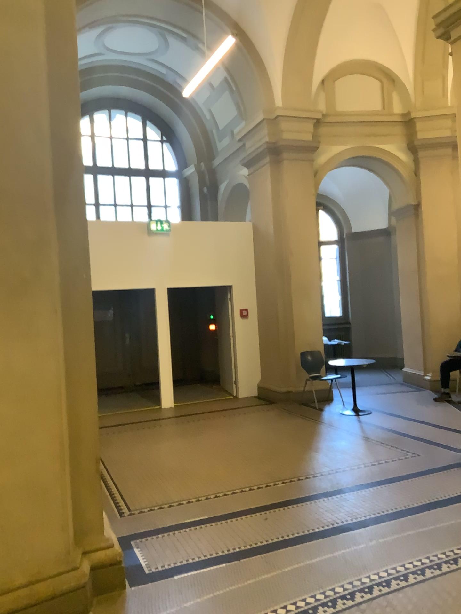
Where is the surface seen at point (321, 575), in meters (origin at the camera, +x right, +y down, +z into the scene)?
(0.53, 1.59, 2.95)

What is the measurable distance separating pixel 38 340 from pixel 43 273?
14.4 inches

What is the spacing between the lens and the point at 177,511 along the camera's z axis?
13.1 feet

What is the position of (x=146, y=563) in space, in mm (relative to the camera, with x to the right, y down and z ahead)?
(-511, 1624, 3160)

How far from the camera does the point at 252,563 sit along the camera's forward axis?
10.3 feet

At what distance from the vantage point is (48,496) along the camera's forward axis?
2695 millimetres

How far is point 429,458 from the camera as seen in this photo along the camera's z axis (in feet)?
15.8

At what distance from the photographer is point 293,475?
466 cm

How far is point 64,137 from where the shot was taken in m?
2.96

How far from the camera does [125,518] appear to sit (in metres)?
3.84

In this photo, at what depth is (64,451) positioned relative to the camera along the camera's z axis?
110 inches

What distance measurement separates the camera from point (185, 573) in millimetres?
3049

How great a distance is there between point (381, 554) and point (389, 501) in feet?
2.76

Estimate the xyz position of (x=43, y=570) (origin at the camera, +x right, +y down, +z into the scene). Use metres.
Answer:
(-0.96, 1.40, 2.65)

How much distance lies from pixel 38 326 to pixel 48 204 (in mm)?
695

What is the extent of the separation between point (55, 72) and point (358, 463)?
4.06m
